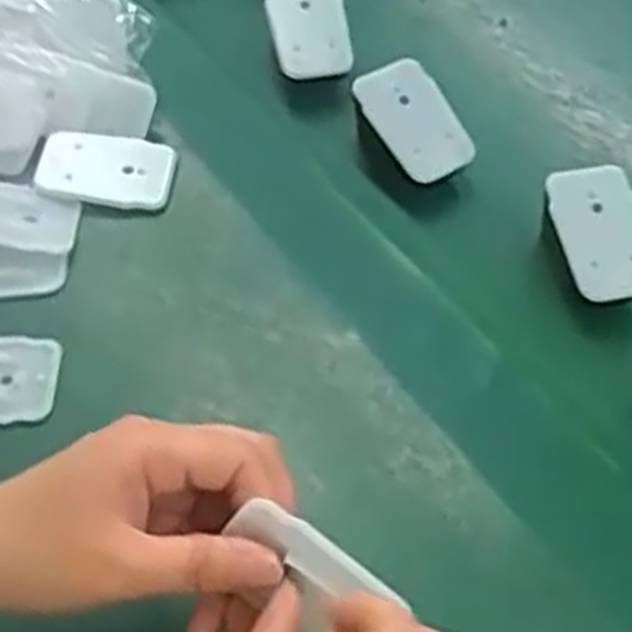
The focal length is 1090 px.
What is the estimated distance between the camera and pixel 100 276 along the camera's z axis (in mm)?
534

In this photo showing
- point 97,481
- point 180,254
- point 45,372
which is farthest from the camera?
point 180,254

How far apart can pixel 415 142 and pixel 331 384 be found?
0.462 feet

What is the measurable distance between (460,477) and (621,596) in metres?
0.083

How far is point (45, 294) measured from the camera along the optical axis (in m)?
0.525

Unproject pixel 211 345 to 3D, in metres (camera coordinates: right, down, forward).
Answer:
(-0.050, 0.014, 0.523)

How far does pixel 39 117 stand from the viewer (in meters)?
0.566

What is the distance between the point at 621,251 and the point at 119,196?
25.1 cm

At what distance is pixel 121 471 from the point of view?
0.368 meters

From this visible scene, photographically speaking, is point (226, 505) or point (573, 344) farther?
point (573, 344)

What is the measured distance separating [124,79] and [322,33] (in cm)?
11.5

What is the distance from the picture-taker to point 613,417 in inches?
19.64

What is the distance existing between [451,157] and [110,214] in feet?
0.588

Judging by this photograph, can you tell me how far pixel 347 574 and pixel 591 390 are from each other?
0.188 meters

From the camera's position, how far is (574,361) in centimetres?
51.5

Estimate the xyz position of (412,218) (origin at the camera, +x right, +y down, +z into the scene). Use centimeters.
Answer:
(5.1, -5.2, 57.2)

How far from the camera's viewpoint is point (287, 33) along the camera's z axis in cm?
60.8

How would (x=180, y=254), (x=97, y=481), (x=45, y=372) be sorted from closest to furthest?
(x=97, y=481), (x=45, y=372), (x=180, y=254)

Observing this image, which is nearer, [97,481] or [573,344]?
[97,481]

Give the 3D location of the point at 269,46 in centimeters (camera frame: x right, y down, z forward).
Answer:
(-2.7, -15.5, 61.5)

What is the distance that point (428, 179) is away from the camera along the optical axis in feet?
1.858

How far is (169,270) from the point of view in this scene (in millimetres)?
538

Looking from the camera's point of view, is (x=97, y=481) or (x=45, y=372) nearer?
(x=97, y=481)
